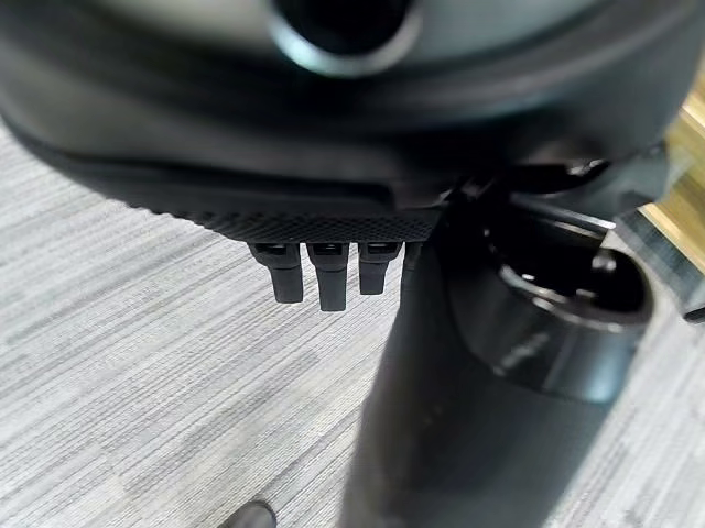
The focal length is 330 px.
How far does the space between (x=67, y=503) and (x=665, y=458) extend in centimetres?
116.0

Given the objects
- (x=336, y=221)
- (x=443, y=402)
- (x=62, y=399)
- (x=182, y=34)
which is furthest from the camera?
(x=62, y=399)

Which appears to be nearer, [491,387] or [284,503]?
[491,387]

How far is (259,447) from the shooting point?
0.566m

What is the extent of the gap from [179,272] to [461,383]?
27.16 inches

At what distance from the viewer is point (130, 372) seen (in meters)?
0.561

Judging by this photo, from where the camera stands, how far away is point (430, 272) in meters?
0.065

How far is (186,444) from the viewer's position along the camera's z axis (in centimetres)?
54.3

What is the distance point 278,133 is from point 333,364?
0.620m

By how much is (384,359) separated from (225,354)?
0.598m

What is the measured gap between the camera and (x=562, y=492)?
63 millimetres

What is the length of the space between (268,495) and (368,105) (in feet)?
2.129

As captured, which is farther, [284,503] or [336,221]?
[284,503]

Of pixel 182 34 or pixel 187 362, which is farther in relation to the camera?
pixel 187 362

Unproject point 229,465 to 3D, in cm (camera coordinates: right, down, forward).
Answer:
(-22.9, 30.7, 54.7)

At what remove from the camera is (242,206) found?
0.210ft

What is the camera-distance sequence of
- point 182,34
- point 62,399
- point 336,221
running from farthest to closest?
point 62,399
point 336,221
point 182,34

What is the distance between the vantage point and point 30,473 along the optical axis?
0.490 metres

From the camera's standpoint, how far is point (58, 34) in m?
0.038

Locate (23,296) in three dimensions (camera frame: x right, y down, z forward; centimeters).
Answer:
(-59.4, 3.1, 56.7)

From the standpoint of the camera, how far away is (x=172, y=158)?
5.3 centimetres

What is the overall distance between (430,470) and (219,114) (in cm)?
7.0

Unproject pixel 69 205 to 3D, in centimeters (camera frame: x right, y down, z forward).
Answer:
(-57.3, -14.0, 63.5)
